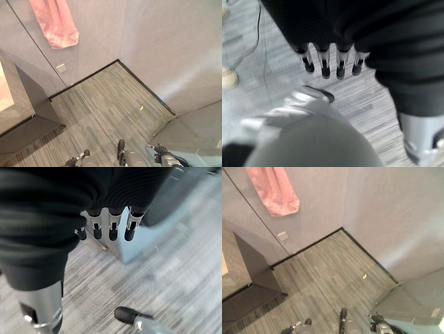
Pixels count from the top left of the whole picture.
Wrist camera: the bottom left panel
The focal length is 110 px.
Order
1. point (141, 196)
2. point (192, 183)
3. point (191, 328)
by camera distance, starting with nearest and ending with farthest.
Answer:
point (141, 196), point (192, 183), point (191, 328)

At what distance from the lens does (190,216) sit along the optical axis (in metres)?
0.667

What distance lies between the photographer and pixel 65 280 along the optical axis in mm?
678

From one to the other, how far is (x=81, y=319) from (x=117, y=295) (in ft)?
0.782

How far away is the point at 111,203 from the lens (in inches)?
3.14

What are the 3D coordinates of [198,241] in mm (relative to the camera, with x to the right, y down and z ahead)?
(528, -81, 624)

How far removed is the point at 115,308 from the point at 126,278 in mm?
173

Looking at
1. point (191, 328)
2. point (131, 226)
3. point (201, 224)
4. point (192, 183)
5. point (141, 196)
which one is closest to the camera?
point (141, 196)

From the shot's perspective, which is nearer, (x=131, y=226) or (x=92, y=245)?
(x=131, y=226)

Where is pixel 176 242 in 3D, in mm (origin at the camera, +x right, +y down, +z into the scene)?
(408, -75, 639)

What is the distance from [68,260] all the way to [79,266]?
8.6 centimetres

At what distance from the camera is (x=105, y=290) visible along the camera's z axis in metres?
0.623

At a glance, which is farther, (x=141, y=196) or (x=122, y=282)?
(x=122, y=282)

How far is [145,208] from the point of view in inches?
3.75

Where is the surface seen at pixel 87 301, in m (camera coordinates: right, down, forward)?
(-0.105, 0.259, 0.622)

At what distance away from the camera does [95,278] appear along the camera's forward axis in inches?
25.64

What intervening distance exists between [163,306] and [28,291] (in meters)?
0.652

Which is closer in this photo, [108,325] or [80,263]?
[108,325]

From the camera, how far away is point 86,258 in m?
0.695

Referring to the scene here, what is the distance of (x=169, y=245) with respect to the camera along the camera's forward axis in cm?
63.9

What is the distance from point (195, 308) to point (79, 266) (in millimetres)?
652

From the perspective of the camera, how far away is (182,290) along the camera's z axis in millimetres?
569

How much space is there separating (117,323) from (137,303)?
5.68 inches
